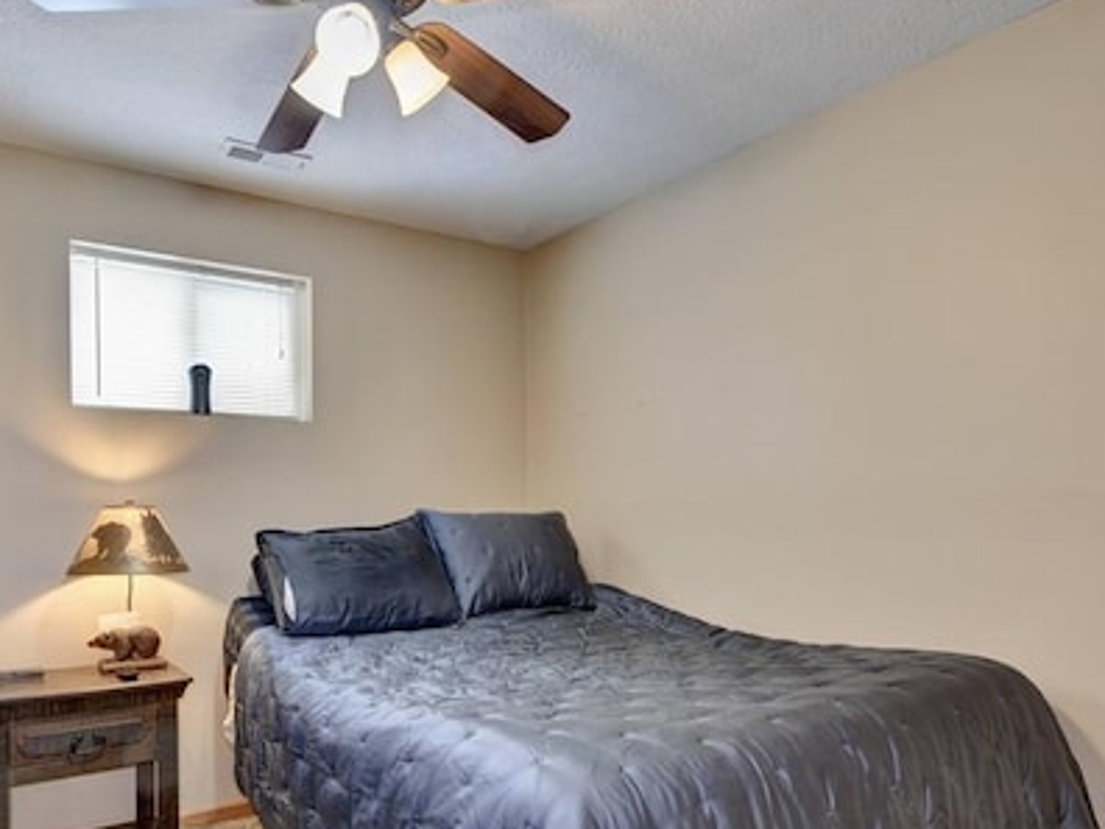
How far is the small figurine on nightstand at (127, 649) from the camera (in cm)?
268.3
